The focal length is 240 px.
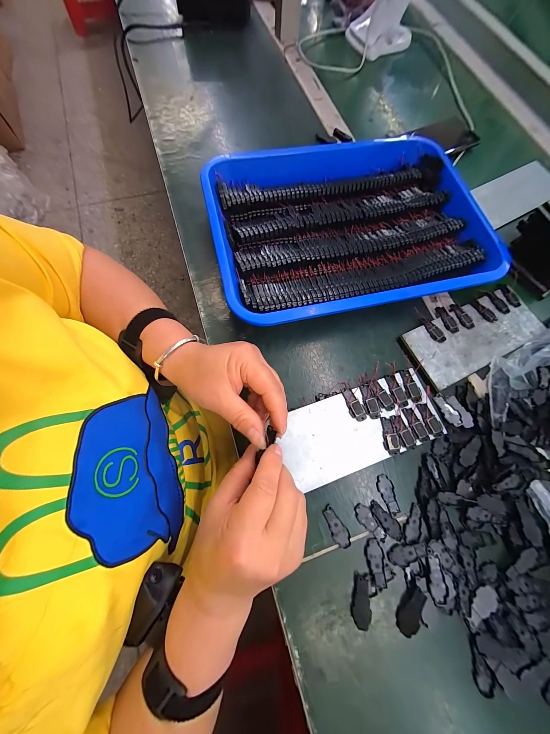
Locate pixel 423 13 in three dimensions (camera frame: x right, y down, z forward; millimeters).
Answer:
(343, -817, 562)

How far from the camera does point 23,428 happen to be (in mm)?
164

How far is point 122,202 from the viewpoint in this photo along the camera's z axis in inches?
56.51

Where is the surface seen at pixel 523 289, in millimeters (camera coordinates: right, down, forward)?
(361, -112, 352)

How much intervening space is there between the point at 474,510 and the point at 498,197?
0.495 metres

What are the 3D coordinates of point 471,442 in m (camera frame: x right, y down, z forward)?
(0.221, 0.084, 0.272)

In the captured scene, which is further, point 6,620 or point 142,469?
point 142,469

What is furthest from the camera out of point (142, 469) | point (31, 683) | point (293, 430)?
point (293, 430)

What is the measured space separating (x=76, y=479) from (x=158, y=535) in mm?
84

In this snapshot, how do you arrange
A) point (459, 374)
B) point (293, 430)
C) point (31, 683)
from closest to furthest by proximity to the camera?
1. point (31, 683)
2. point (293, 430)
3. point (459, 374)

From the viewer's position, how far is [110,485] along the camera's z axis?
19.3 centimetres

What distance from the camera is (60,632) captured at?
0.143 m

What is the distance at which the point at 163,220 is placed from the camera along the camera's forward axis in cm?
139.8

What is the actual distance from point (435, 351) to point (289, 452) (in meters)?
0.222

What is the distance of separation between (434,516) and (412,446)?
7.3cm

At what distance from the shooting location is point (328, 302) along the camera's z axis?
274mm

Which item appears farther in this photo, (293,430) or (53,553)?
(293,430)

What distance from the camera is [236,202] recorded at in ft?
1.089

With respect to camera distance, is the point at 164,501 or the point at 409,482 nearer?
the point at 164,501

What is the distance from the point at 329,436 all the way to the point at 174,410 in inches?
7.25

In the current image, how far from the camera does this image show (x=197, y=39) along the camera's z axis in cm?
53.2

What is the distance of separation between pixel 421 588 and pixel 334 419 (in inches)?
6.80

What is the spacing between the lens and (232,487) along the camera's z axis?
194 mm
